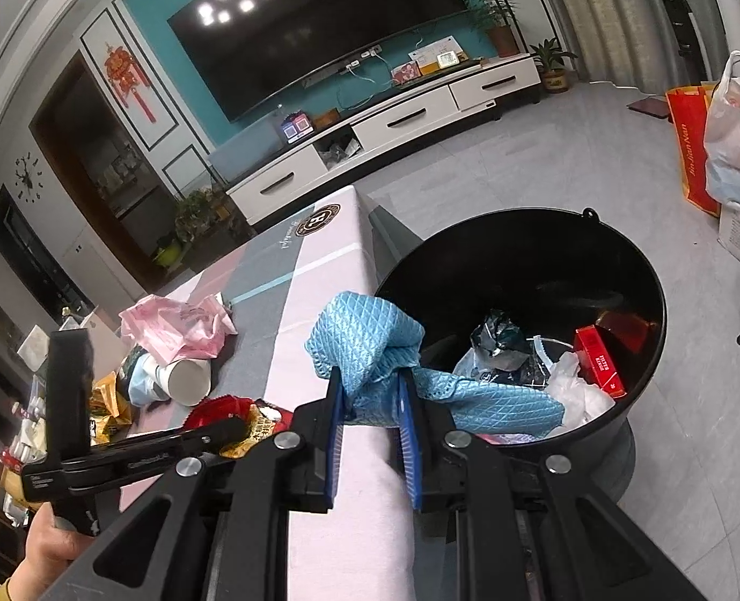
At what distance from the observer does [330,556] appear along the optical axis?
148mm

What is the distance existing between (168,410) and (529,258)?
436mm

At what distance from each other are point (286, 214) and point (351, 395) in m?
1.99

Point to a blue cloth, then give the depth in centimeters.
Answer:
[373,353], 11.9 centimeters

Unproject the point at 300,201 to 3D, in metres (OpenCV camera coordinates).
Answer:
(-0.423, -0.599, 1.924)

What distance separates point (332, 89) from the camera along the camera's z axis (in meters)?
1.74

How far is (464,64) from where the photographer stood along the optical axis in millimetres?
1512

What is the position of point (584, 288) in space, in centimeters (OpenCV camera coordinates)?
(20.3, -1.1, 26.7)

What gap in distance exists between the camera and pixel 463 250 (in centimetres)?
30.6

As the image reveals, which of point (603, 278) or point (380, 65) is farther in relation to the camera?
point (380, 65)

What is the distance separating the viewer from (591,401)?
0.22 m

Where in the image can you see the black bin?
(578, 457)

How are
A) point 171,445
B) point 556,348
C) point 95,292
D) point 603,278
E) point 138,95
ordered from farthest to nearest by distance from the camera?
point 95,292 → point 138,95 → point 556,348 → point 603,278 → point 171,445

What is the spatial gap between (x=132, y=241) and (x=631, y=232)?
3.52m

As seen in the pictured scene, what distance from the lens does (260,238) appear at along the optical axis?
0.58 meters

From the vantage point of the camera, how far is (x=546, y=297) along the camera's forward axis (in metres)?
0.31

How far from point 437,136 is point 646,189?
1269 millimetres

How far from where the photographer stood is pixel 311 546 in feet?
0.51

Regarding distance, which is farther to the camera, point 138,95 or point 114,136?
point 114,136
